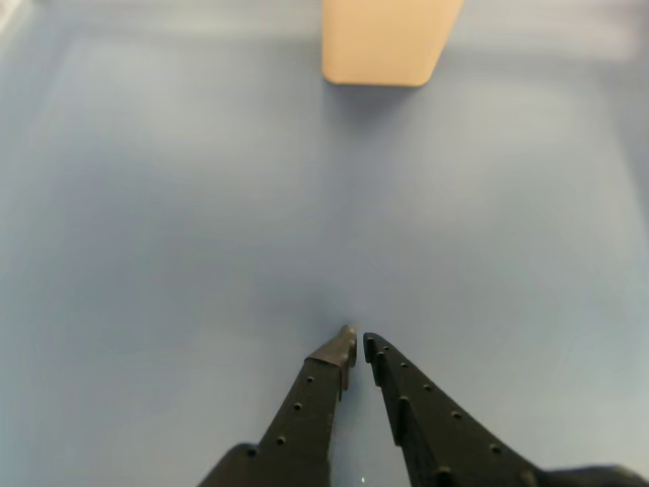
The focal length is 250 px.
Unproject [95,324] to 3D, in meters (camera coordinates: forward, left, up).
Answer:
(0.136, 0.121, -0.044)

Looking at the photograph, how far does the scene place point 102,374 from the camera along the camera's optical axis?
0.431ft

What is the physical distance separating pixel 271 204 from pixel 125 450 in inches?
5.86

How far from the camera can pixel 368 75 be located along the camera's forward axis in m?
0.167

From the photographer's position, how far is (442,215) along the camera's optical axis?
153mm

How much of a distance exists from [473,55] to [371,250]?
16.4 cm

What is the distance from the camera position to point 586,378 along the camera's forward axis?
0.133m

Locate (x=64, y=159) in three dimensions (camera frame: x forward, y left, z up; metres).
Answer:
(0.157, 0.162, 0.054)

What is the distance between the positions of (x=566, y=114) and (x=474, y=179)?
0.290 ft

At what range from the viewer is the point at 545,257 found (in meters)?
0.147

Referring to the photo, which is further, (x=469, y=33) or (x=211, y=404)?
(x=469, y=33)

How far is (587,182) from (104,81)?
0.328 meters

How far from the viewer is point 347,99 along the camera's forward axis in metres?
0.170

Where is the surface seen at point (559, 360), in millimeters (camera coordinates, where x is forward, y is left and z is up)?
(135, -132, -64)

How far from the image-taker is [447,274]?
145mm

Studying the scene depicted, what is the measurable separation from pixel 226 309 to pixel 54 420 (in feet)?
0.340

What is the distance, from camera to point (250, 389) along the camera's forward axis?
0.429ft

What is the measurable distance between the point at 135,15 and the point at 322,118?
15.6 cm

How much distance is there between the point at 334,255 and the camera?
0.482 ft
